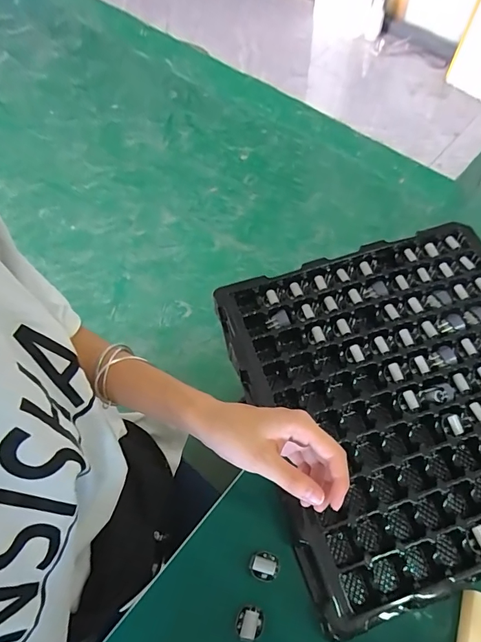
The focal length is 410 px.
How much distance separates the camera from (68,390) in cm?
32.3

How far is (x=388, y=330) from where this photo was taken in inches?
18.78

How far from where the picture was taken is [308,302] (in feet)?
1.687

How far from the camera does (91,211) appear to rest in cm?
182.3

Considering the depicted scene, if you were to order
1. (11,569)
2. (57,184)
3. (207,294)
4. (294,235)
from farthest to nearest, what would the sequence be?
(57,184), (294,235), (207,294), (11,569)

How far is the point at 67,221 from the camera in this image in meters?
1.766

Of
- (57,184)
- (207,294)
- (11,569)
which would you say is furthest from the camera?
(57,184)

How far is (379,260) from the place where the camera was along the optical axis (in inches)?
21.60

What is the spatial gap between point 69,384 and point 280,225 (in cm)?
150.2

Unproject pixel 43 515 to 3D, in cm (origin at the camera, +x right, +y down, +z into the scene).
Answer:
(-12.4, 12.7, 26.6)

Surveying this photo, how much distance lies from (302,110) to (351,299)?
1863mm

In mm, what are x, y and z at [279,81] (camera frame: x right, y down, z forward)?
(237, -1228, 2349)

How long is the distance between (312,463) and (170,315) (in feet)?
3.895

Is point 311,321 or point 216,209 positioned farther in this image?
point 216,209

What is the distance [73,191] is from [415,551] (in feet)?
6.203

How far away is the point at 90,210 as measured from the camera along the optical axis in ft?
5.991

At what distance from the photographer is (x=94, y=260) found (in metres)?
1.647

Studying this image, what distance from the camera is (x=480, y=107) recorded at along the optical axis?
80.73 inches

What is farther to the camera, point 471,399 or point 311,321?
point 311,321

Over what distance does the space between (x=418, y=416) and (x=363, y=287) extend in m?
0.180

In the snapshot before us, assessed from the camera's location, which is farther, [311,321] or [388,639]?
[311,321]

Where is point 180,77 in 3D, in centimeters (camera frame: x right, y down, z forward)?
(-27.1, -120.6, 233.3)

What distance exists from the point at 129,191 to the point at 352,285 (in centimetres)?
151.7
